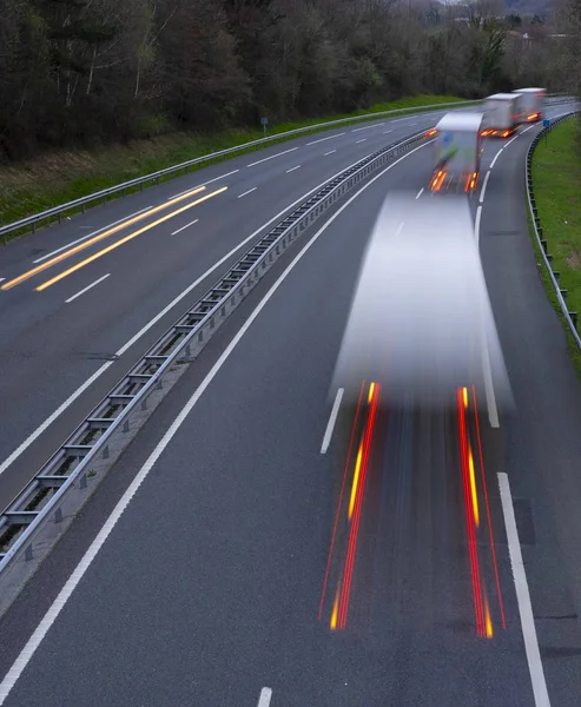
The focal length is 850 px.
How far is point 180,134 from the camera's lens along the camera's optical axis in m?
56.1

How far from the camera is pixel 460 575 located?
1059 cm

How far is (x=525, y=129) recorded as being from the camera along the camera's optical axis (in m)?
72.4

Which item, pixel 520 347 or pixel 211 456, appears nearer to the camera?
pixel 211 456

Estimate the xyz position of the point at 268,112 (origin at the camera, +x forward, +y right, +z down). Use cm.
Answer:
(6806, -180, -1934)

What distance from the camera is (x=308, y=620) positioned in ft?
31.8

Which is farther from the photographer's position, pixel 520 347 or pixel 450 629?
pixel 520 347

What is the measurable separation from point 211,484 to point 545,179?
125ft

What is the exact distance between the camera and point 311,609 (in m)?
9.91

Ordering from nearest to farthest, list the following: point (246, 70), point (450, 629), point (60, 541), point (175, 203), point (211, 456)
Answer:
point (450, 629) < point (60, 541) < point (211, 456) < point (175, 203) < point (246, 70)

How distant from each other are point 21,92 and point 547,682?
38.7 meters

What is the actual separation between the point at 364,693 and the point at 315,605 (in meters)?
1.59

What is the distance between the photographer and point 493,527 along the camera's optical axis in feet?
38.5

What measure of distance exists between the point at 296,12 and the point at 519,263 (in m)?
53.1

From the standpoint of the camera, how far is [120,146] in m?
48.7

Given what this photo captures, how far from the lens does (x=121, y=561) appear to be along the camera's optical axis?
11.0 meters

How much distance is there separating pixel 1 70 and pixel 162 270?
18.1 metres

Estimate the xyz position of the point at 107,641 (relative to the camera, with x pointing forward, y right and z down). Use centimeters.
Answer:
(936, -202, 318)

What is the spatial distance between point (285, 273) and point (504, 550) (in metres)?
15.8

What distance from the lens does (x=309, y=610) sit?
32.4 feet

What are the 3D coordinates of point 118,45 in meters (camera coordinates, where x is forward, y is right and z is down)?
(47.12, -9.56, -17.13)

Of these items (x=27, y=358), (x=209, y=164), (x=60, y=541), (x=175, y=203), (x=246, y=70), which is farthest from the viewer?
(x=246, y=70)

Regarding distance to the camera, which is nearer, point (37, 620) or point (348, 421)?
point (37, 620)
